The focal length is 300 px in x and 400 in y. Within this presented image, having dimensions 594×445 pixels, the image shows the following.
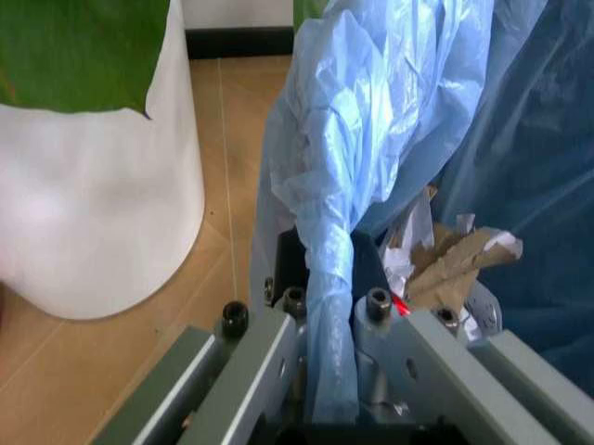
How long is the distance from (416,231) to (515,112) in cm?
7.8

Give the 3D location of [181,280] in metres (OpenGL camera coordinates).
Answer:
(-0.202, -0.077, -0.534)

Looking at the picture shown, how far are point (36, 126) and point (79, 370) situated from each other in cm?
32.3

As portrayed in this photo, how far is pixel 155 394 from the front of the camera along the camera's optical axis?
0.070 m

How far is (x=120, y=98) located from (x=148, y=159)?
177 mm

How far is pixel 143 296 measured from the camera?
495 millimetres

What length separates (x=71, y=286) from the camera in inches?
16.52

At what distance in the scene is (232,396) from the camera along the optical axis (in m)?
0.067

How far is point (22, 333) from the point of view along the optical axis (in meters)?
0.471

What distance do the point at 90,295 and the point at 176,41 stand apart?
0.996 ft

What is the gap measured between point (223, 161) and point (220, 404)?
24.46 inches

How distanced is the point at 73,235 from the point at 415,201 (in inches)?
14.80

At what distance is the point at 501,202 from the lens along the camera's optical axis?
0.660 ft

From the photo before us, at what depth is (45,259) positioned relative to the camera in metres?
0.370

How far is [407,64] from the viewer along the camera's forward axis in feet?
0.388

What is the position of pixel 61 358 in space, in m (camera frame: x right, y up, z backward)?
(-0.361, -0.158, -0.462)

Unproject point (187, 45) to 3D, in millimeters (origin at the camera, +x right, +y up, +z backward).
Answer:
(-273, 337, -765)

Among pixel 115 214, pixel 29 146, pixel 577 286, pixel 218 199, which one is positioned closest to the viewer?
pixel 577 286

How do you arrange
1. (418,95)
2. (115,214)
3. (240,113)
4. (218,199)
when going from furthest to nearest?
(240,113) > (218,199) > (115,214) > (418,95)

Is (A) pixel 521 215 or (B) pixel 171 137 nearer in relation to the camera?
(A) pixel 521 215

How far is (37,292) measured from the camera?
0.430 metres

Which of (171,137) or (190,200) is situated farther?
(190,200)

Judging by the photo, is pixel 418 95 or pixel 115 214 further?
pixel 115 214
